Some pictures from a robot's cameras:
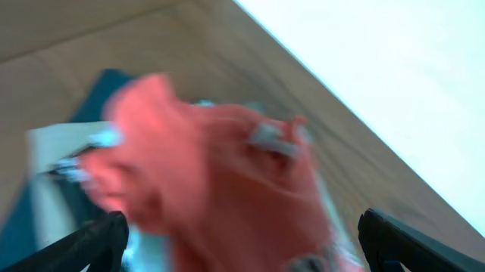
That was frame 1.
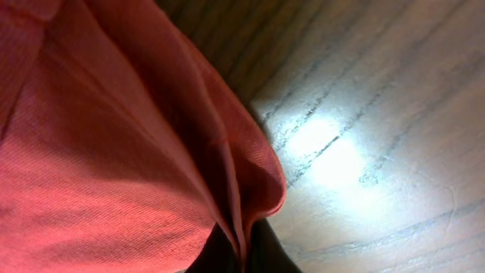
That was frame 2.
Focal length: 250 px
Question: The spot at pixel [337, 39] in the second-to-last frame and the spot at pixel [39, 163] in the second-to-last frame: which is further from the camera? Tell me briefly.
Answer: The spot at pixel [337, 39] in the second-to-last frame is the more distant one.

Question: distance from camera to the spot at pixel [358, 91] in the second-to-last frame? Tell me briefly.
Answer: 446 millimetres from the camera.

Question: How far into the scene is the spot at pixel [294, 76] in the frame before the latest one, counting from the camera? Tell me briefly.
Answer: Estimated at 469 millimetres.

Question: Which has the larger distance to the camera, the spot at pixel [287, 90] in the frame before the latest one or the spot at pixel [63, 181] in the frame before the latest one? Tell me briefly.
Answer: Farther: the spot at pixel [287, 90] in the frame before the latest one

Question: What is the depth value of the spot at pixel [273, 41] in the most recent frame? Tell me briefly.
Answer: About 63 millimetres from the camera.

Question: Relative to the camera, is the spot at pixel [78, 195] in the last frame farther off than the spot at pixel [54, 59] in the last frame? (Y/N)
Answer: Y

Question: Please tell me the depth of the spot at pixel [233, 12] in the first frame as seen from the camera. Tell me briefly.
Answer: Roughly 490 millimetres from the viewpoint.

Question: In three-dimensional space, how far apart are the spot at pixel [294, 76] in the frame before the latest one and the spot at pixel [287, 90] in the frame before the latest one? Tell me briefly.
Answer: My estimate is 43 millimetres.

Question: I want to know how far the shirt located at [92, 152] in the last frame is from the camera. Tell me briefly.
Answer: The shirt located at [92, 152] in the last frame sits about 79 millimetres away.

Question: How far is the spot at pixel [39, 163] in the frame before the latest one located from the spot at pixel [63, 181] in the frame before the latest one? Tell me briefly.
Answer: I'd say 35 millimetres.

